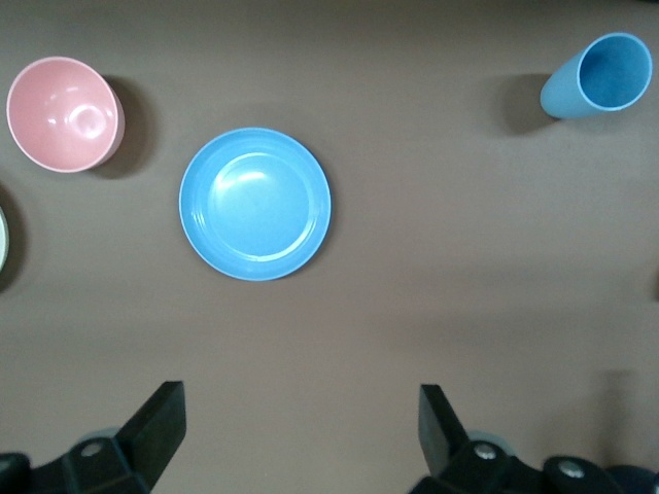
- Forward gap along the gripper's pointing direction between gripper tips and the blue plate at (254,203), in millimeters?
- Something like 388 millimeters.
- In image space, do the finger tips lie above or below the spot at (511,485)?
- In the 2D image, the finger tips are above the spot at (511,485).
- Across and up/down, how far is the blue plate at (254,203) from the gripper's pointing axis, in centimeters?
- Go 9.0 centimeters to the left and 7.7 centimeters up.
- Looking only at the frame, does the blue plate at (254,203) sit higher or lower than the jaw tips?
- The blue plate at (254,203) is higher in the frame.
